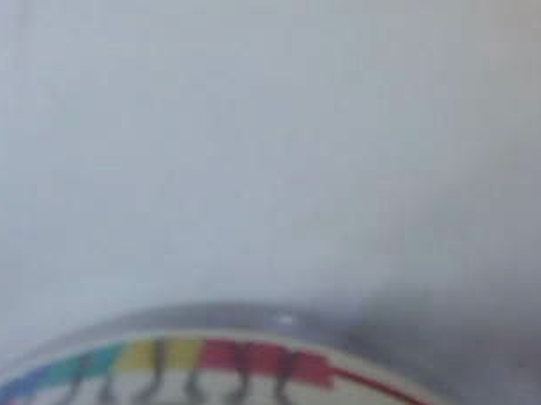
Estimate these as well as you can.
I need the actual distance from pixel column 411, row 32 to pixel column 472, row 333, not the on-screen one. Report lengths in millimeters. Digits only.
38
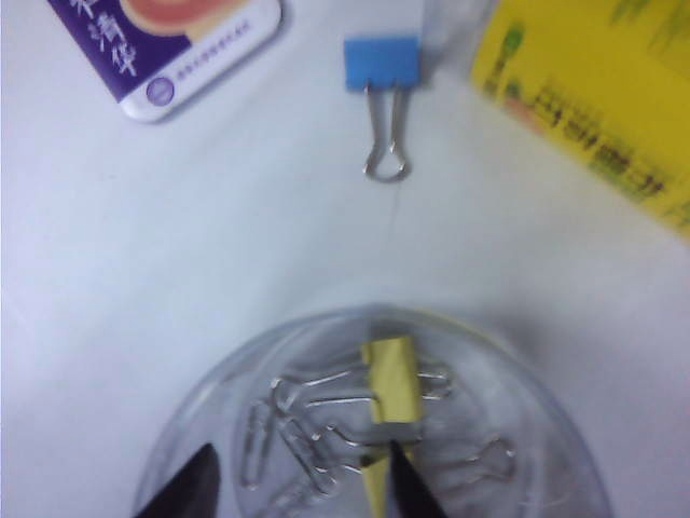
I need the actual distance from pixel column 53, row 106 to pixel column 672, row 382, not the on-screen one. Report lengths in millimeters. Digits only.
239
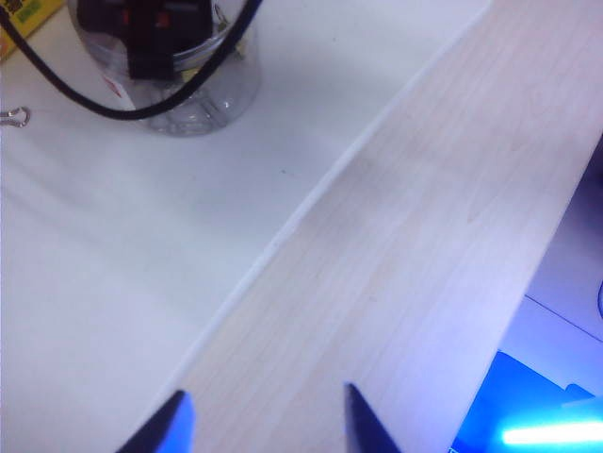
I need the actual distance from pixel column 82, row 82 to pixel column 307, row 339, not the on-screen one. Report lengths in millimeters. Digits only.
229
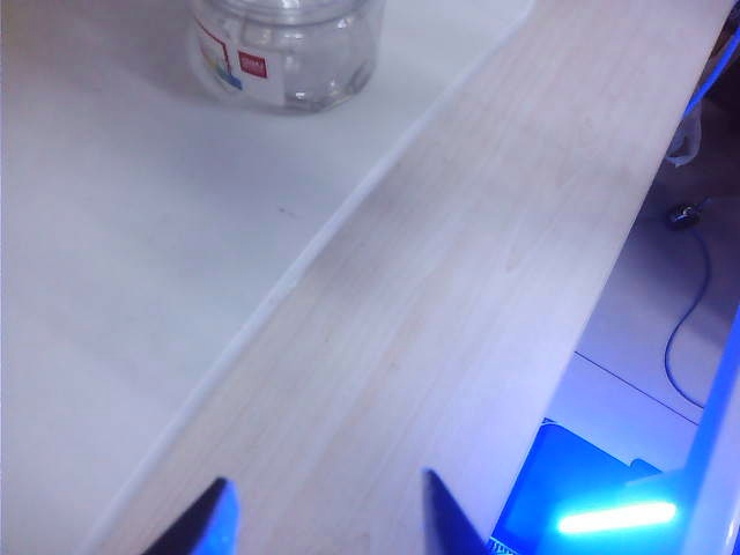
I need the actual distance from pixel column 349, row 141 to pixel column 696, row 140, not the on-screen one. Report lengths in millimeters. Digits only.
1304
